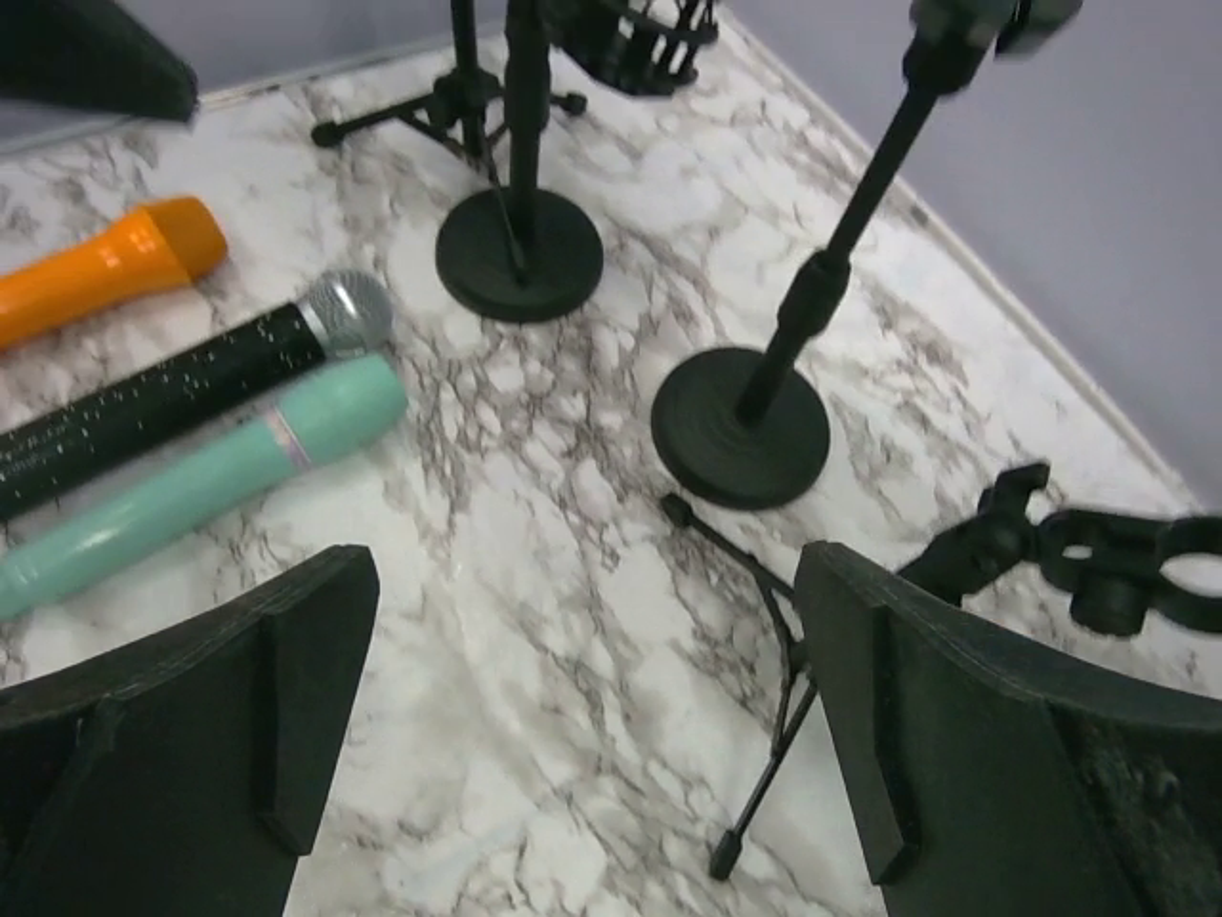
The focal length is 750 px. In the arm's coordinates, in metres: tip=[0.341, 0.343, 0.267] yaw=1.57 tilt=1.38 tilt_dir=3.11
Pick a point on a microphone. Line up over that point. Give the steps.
Microphone: at (73, 444)
Where the gripper would land: (528, 748)
Offset right in the image ≈ -0.236 m
Offset up in the image ≈ 0.135 m
Image right, in the arm's axes = (cos(yaw), sin(yaw)) = (cos(1.57), sin(1.57)) = (0.001, 1.000)
Image up, in the arm's axes = (-sin(yaw), cos(yaw)) = (-1.000, 0.001)
Move = offset right × image right + offset up × image up = -0.236 × (0.001, 1.000) + 0.135 × (-1.000, 0.001) = (-0.135, -0.236) m
Target = tip + move = (0.341, 0.343) + (-0.135, -0.236) = (0.206, 0.107) m
Distance to move = √((-0.135)² + (-0.236)²) = 0.272 m
Lined up already (within 0.02 m)? 0.272 ≥ 0.02, so no
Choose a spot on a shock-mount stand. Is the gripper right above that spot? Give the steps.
Shock-mount stand: at (520, 249)
Where the gripper would land: (528, 748)
Offset right in the image ≈ -0.022 m
Offset up in the image ≈ 0.281 m
Image right, in the arm's axes = (cos(yaw), sin(yaw)) = (cos(1.57), sin(1.57)) = (0.001, 1.000)
Image up, in the arm's axes = (-sin(yaw), cos(yaw)) = (-1.000, 0.001)
Move = offset right × image right + offset up × image up = -0.022 × (0.001, 1.000) + 0.281 × (-1.000, 0.001) = (-0.281, -0.022) m
Target = tip + move = (0.341, 0.343) + (-0.281, -0.022) = (0.060, 0.321) m
Distance to move = √((-0.281)² + (-0.022)²) = 0.282 m
Lined up (within 0.02 m)? 0.282 ≥ 0.02, so no
